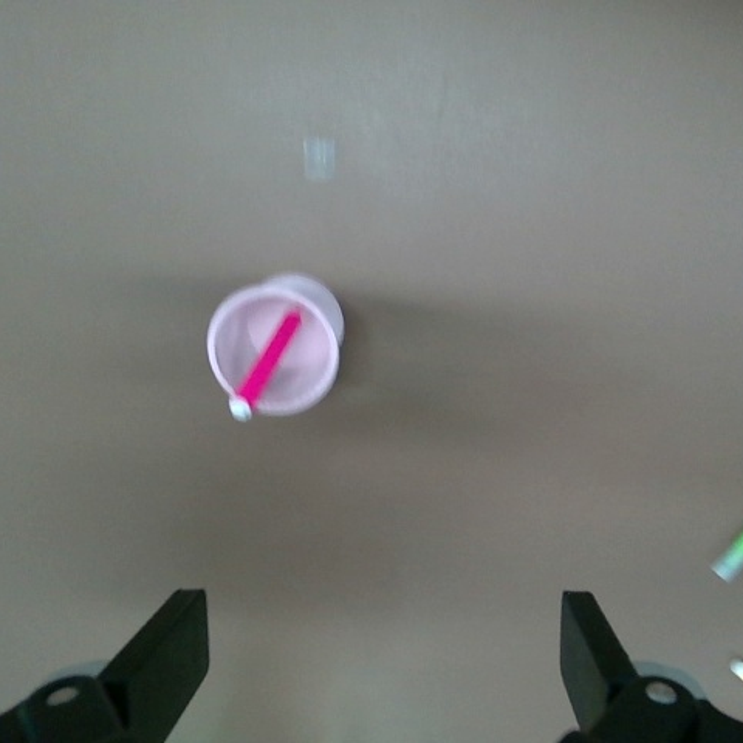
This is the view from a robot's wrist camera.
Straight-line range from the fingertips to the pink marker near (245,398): 28.5 cm.
